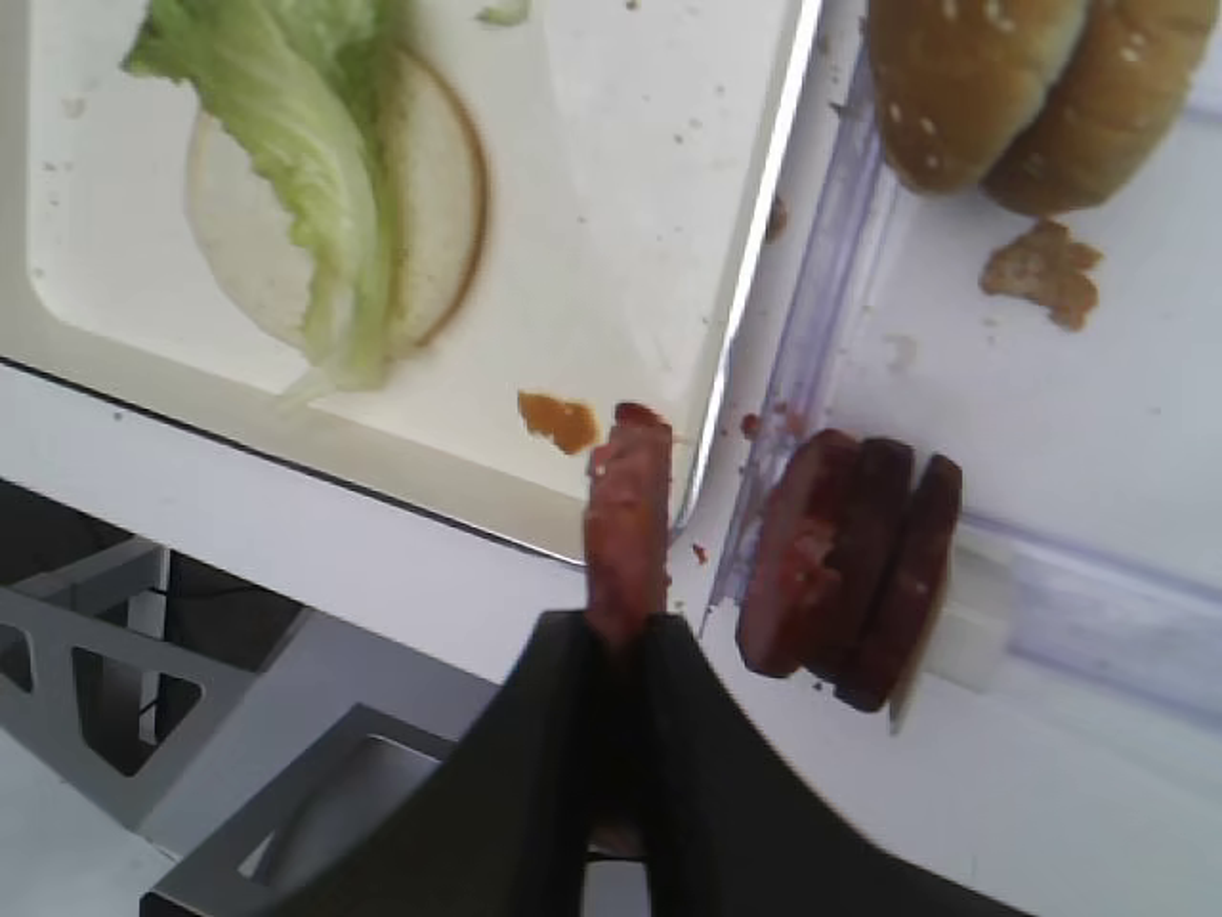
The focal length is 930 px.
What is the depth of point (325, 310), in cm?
26.1
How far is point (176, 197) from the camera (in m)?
0.291
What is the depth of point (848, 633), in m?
0.198
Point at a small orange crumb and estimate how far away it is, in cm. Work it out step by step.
Position in the image: (558, 421)
Edges: (554, 445), (563, 398)
Span in pixels = sqrt((563 - 554)^2 + (445 - 398)^2) = 48 px
Actual span ≈ 1.4 cm
Depth = focal length * actual span / span in pixels = 930 * 1.4 / 48 = 27.1 cm
